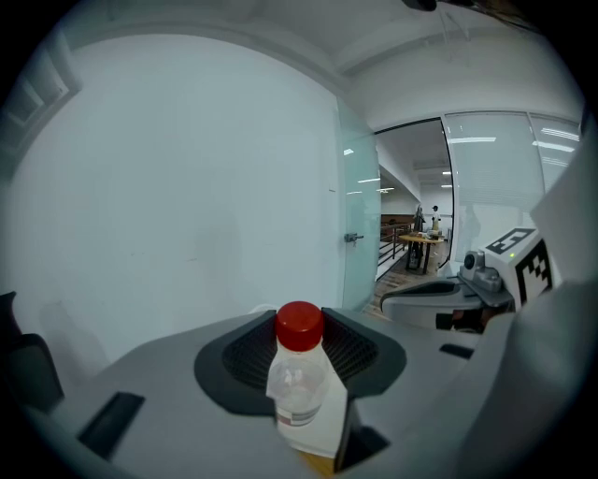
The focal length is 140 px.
At what distance from the camera does the surface at (180, 185) appear? Use a full sentence.
Measured from the camera, the surface at (180, 185) is 19.9 inches away.
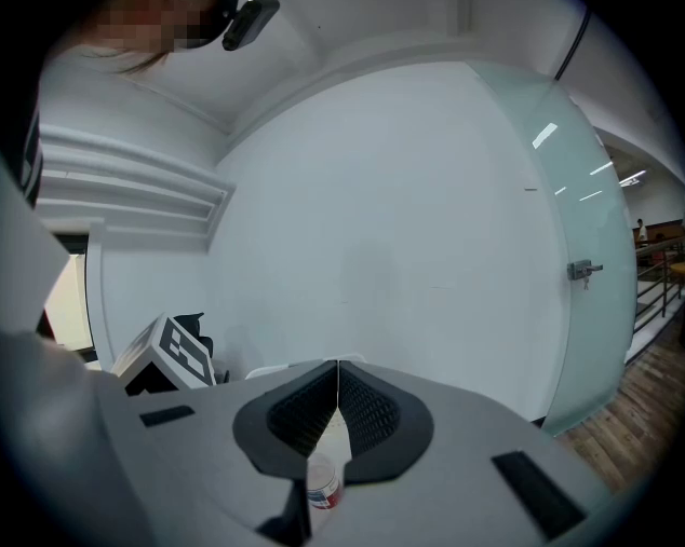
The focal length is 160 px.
At what distance from the camera does the surface at (426, 226) appear? Use a full sentence.
Measured from the camera, the surface at (426, 226) is 26.1 inches away.
